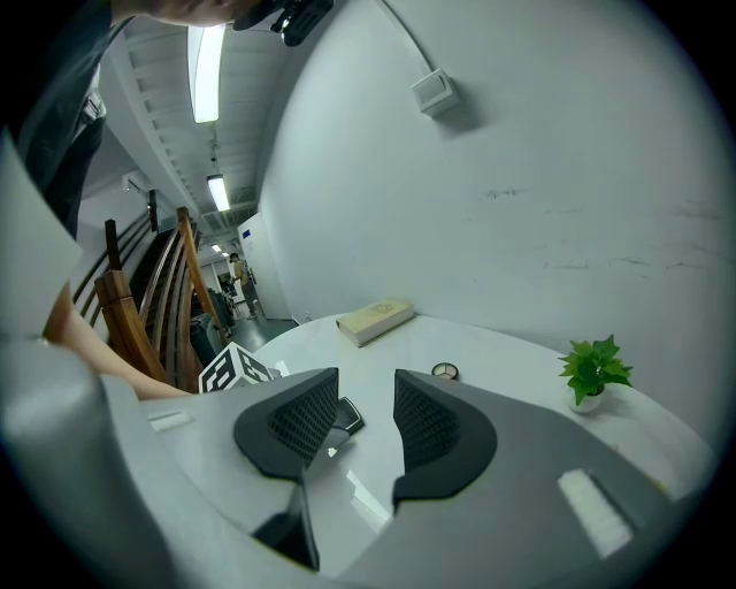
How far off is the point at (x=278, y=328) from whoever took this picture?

approx. 2895 millimetres

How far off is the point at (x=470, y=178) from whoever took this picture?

approx. 311 millimetres

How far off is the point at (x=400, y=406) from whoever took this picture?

approx. 98 millimetres

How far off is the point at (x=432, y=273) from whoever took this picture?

approx. 482 millimetres

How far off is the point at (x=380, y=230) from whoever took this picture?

approx. 592 millimetres

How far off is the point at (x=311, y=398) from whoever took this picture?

approx. 80 millimetres

